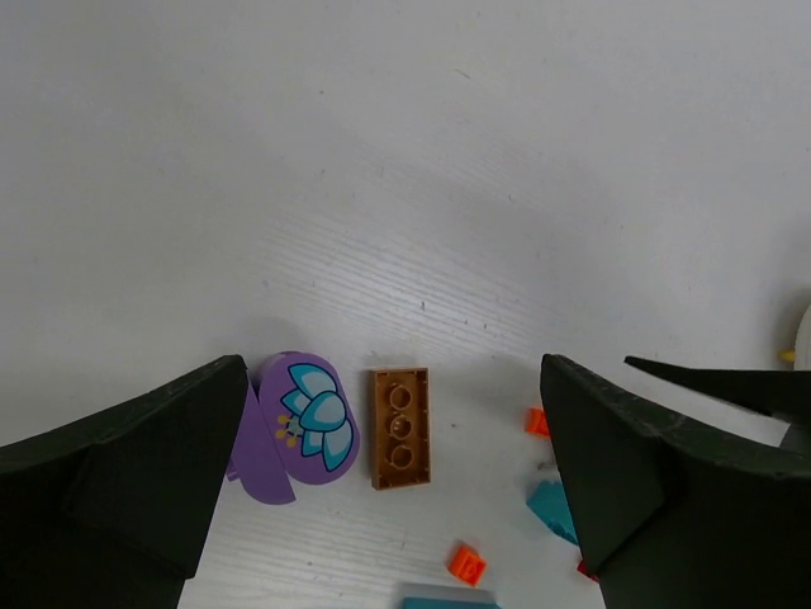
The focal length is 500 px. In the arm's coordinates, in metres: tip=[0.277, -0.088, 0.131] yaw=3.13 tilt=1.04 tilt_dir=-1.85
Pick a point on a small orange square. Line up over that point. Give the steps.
Small orange square: pixel (469, 567)
Where the gripper would land: (317, 363)
Error right in the image ≈ 0.096 m
Error up in the image ≈ -0.119 m
Image right, in the arm's axes = (cos(yaw), sin(yaw)) = (cos(3.13), sin(3.13)) = (-1.000, 0.012)
Image up, in the arm's axes = (-sin(yaw), cos(yaw)) = (-0.012, -1.000)
Move = error right × image right + error up × image up = 0.096 × (-1.000, 0.012) + (-0.119) × (-0.012, -1.000) = (-0.095, 0.120) m
Target = tip + move = (0.277, -0.088) + (-0.095, 0.120) = (0.182, 0.032) m
Length of the move = √((-0.095)² + 0.120²) = 0.153 m
Lined up to begin with (within 0.02 m)? 0.153 ≥ 0.02, so no
